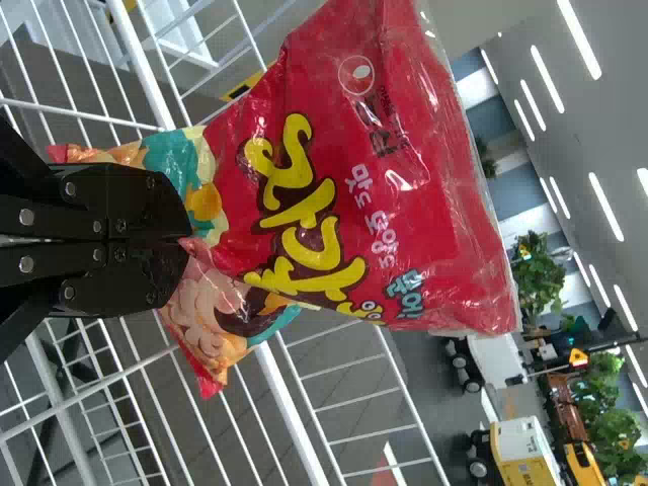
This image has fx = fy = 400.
the spot at pixel (486, 346) camera range (centimeters): 426
est. distance the spot at pixel (426, 369) to the spot at pixel (128, 416) (centimeters): 367
the spot at pixel (589, 336) depth (from camera) (centimeters): 491
camera range to the spot at pixel (128, 416) (centimeters): 40
the spot at pixel (263, 51) / the spot at pixel (589, 336) distance (centimeters): 532
the spot at pixel (486, 346)–the spot at pixel (623, 37) distance (centimeters): 326
sensor-to-spot at pixel (200, 70) distance (centimeters): 145
the spot at pixel (623, 37) distance from viewpoint (centimeters): 367
